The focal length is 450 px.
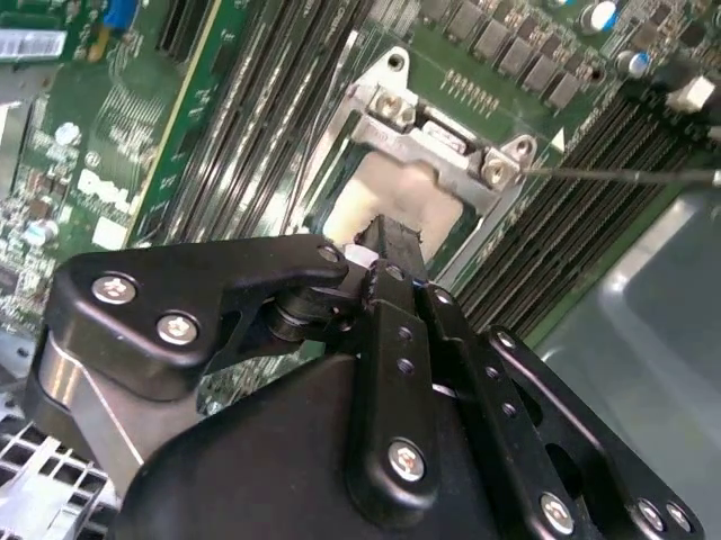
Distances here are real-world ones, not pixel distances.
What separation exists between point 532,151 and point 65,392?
0.16 meters

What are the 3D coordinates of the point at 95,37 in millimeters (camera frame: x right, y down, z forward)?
(-85, -74, 142)

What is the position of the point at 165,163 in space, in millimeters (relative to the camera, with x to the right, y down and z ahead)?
(-63, -34, 145)

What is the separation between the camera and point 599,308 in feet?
0.61

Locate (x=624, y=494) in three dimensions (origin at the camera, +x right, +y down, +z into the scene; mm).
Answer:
(49, 42, 82)

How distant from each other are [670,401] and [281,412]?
0.13 meters

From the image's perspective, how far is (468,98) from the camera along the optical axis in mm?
160

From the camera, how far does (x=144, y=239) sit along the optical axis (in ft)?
0.55

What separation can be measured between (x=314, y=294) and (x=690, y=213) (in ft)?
0.51

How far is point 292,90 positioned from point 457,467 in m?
0.13

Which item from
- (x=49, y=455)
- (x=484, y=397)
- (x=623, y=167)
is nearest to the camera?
(x=484, y=397)

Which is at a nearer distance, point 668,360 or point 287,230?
point 668,360

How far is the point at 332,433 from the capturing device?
70mm

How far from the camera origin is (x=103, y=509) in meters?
0.23

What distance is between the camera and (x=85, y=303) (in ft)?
0.21

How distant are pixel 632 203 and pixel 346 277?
0.411 ft

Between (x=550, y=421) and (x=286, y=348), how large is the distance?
0.06 metres

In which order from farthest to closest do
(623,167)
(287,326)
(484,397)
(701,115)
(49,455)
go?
(49,455)
(623,167)
(701,115)
(287,326)
(484,397)

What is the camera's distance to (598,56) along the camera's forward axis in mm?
152

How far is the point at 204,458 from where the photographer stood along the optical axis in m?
0.06

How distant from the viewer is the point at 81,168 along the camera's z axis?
17.5 cm

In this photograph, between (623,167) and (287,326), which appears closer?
(287,326)
